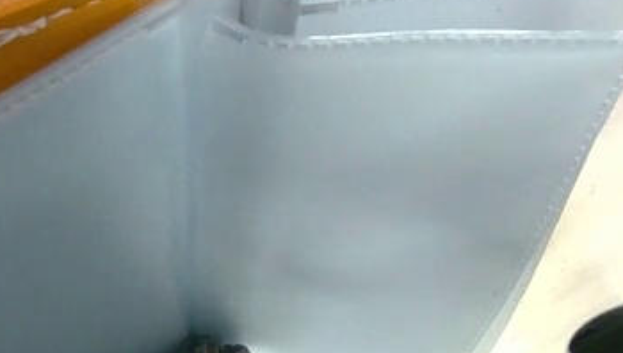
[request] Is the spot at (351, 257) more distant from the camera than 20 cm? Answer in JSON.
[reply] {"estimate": false}
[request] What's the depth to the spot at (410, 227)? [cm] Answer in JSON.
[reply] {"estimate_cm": 12.4}
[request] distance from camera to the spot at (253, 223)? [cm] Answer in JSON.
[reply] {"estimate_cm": 12.0}
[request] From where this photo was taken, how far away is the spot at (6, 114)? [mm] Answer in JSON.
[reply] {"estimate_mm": 83}
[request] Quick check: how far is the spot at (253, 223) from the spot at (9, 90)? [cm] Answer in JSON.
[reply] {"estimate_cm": 4.6}
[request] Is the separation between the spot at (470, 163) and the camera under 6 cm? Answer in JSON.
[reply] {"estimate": false}
